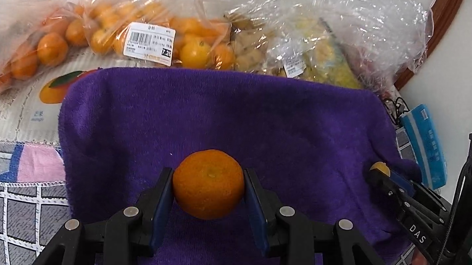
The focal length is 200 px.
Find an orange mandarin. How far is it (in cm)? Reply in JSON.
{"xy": [208, 183], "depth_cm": 9.9}
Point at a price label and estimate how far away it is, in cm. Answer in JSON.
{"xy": [149, 43], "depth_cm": 18.2}
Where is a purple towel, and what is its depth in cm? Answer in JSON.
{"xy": [212, 117], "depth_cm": 17.3}
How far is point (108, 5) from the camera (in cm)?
17.9
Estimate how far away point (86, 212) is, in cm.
9.1
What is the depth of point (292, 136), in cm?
18.5
